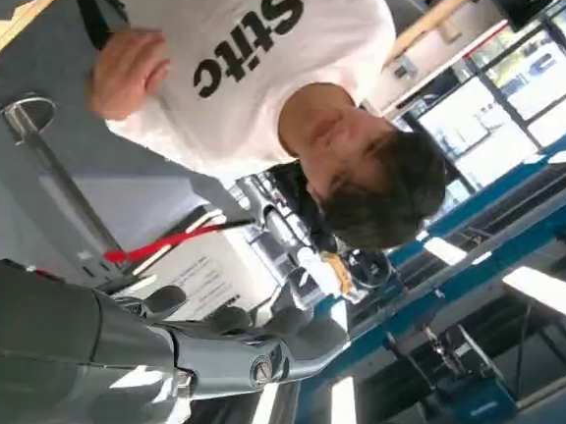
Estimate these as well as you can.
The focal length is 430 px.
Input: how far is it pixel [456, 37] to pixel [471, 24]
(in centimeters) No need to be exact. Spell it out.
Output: Thirteen centimetres.
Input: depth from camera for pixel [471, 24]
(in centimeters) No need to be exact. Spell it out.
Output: Two hundred ninety-two centimetres.
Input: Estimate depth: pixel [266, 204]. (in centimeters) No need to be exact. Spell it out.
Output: Two hundred four centimetres.
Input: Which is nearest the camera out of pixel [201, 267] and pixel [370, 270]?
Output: Pixel [370, 270].
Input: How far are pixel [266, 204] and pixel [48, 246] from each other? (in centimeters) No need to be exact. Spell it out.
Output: One hundred three centimetres.
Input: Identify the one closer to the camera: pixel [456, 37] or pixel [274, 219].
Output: Pixel [274, 219].
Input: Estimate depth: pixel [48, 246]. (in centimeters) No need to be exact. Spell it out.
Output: One hundred twenty-five centimetres.
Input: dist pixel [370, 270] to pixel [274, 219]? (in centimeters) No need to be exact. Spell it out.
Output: Fifty-eight centimetres.
